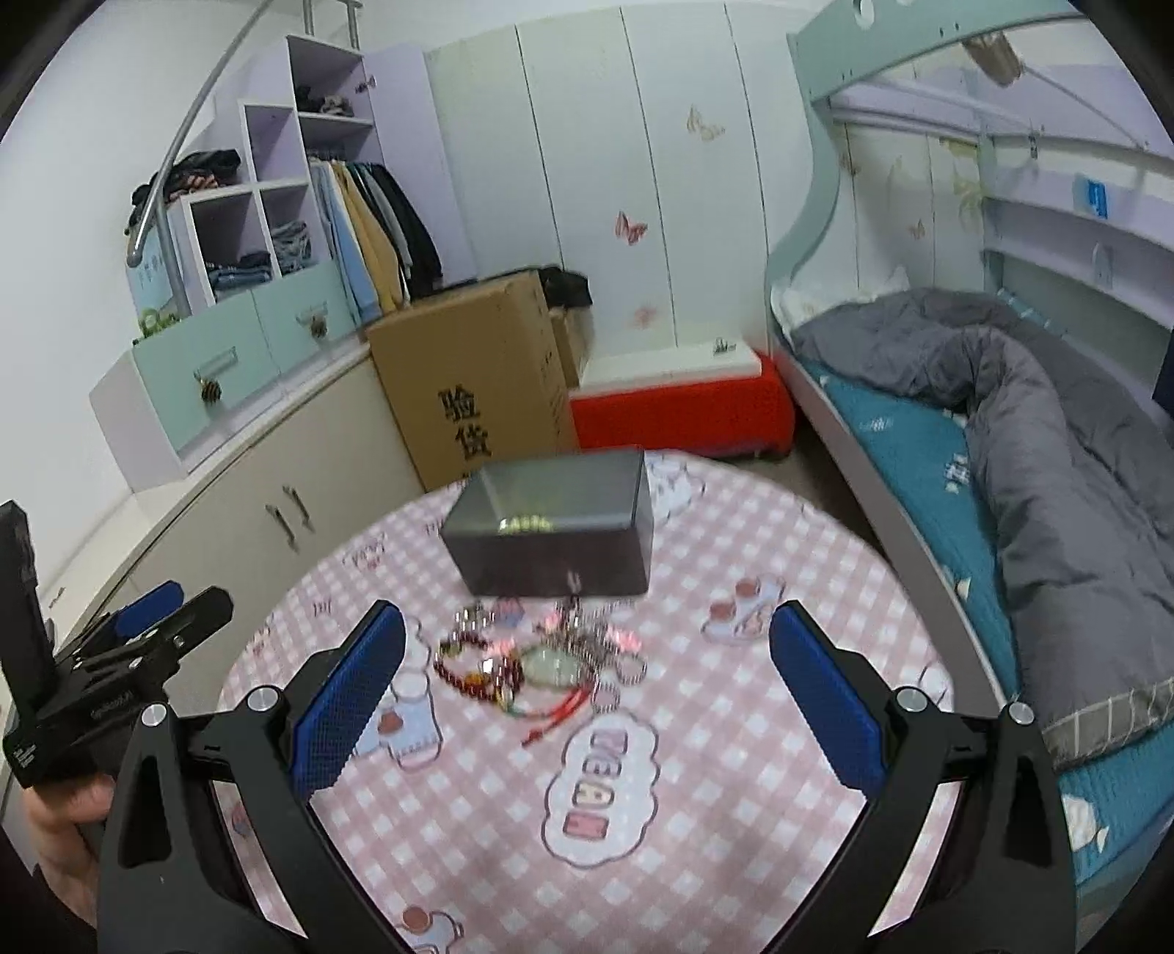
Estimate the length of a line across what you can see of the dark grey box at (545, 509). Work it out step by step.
True span ≈ 11.4 cm
Edge pixels: (541, 458), (552, 599)
Span in pixels = sqrt((552 - 541)^2 + (599 - 458)^2) = 141 px
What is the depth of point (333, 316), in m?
1.097
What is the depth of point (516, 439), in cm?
123.4
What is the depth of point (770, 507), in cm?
35.8
